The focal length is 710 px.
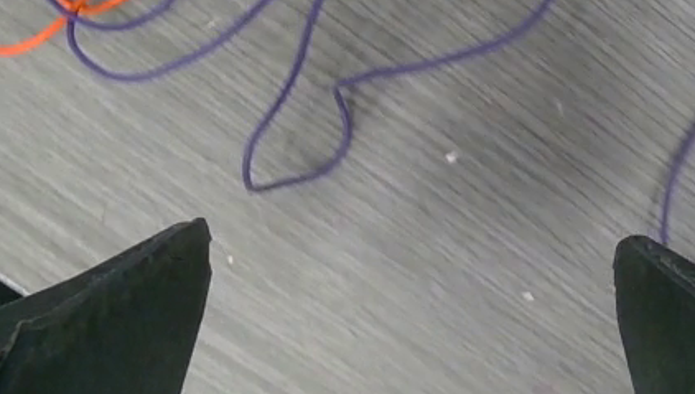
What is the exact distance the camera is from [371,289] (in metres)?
0.223

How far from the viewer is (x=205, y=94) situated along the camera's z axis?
21.1 centimetres

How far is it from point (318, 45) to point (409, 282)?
7.7 cm

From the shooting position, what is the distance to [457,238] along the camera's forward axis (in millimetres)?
211

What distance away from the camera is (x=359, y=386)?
238 mm

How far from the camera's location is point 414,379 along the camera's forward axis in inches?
9.14

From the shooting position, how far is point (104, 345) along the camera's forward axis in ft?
0.354

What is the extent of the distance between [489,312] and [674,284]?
4.30 inches

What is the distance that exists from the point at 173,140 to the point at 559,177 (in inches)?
4.49

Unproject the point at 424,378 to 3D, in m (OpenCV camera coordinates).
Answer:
(0.025, 0.058, 0.231)

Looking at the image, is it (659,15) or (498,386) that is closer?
(659,15)

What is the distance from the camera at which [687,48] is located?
177 mm

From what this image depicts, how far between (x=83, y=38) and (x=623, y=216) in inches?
6.46

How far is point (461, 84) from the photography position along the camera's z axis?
19.4 centimetres

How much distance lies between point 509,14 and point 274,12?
0.212 ft

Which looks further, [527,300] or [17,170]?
[17,170]

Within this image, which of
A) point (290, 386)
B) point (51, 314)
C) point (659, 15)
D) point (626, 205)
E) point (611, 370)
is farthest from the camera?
point (290, 386)

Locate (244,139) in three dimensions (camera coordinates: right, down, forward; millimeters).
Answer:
(-30, -17, 214)

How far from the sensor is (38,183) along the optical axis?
0.234 m

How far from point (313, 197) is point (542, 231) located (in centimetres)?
6.9

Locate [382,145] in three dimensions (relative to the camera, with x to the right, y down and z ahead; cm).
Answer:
(1.1, -1.5, 20.5)

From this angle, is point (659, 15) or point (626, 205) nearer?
point (659, 15)

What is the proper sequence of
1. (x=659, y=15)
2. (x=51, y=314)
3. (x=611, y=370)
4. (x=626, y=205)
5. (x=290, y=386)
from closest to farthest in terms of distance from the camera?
(x=51, y=314) < (x=659, y=15) < (x=626, y=205) < (x=611, y=370) < (x=290, y=386)
